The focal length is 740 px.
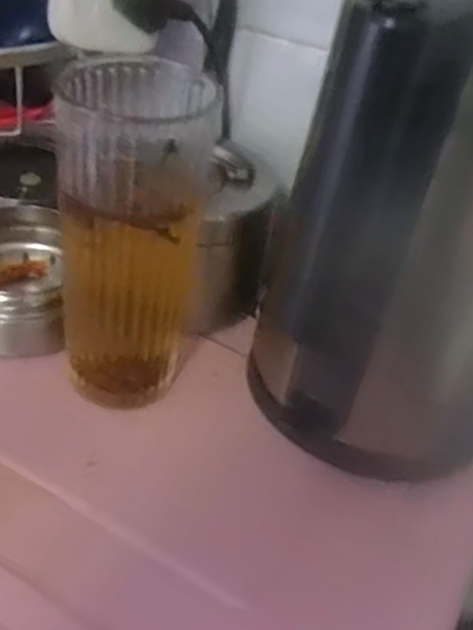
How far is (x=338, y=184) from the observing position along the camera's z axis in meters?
0.29

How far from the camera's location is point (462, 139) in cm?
35.1

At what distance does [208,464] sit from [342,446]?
76mm

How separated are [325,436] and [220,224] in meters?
0.15

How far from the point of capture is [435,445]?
0.42 metres

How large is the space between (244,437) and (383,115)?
23.0cm

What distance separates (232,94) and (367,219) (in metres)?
0.27

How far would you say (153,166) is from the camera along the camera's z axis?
34.2 cm

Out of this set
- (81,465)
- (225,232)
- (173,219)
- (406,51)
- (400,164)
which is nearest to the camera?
(406,51)

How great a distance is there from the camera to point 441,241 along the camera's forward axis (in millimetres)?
375

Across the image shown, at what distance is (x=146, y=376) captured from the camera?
17.36 inches

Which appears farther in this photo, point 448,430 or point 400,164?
point 448,430

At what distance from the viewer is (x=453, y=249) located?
0.38 metres

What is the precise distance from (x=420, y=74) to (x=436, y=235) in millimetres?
109

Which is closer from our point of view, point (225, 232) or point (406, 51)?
point (406, 51)

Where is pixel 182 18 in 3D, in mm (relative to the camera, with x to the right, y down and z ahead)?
(-35, -192, 471)

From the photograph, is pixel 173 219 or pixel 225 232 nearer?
pixel 173 219

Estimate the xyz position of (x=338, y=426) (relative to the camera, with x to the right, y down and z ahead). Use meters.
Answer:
(0.054, 0.060, 0.408)

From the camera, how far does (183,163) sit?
34.8cm

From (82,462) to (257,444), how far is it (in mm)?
105

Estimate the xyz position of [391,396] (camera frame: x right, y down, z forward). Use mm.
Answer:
(82, 43, 407)

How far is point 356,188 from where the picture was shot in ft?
0.99

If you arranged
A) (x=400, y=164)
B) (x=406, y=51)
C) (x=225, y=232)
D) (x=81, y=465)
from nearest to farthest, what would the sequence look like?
1. (x=406, y=51)
2. (x=400, y=164)
3. (x=81, y=465)
4. (x=225, y=232)
